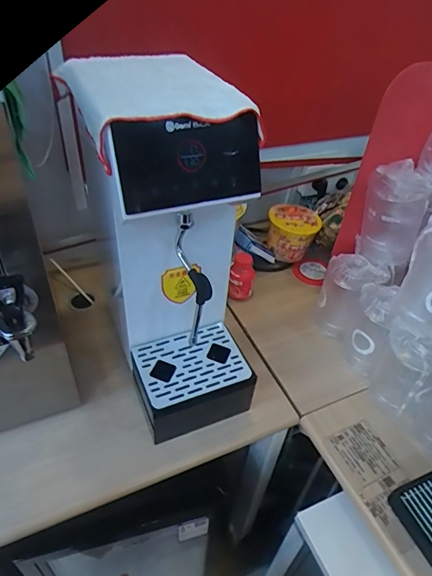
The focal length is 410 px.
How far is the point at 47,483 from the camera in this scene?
63.5 centimetres

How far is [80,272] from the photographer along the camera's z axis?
104.7cm

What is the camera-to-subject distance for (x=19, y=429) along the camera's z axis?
27.38 inches

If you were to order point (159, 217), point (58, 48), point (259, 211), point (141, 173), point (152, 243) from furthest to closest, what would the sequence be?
point (259, 211) → point (58, 48) → point (152, 243) → point (159, 217) → point (141, 173)

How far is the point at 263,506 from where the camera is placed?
1.206 metres

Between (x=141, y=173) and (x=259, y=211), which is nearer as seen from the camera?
(x=141, y=173)

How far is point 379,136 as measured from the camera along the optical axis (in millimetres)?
759

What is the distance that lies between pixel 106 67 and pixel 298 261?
67.1 cm

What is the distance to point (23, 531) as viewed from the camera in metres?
0.583

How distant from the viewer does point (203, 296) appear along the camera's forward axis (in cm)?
57.6

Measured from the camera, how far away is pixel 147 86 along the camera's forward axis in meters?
0.555

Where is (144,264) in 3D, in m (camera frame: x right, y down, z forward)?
(-0.104, -0.035, 0.600)

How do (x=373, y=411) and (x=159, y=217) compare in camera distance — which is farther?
(x=373, y=411)

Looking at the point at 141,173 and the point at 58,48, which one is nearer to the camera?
the point at 141,173

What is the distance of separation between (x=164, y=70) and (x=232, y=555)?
50.41 inches

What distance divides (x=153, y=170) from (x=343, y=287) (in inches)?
19.75

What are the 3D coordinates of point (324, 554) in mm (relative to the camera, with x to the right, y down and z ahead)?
(169, 418, 644)

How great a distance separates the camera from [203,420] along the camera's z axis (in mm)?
712

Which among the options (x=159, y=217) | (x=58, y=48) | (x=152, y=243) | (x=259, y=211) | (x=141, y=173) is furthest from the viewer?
(x=259, y=211)

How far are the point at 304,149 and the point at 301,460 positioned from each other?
865mm

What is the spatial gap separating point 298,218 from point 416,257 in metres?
0.407

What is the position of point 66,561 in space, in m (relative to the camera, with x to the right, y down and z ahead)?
(-0.383, 0.700, 1.050)

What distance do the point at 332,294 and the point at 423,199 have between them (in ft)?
0.811
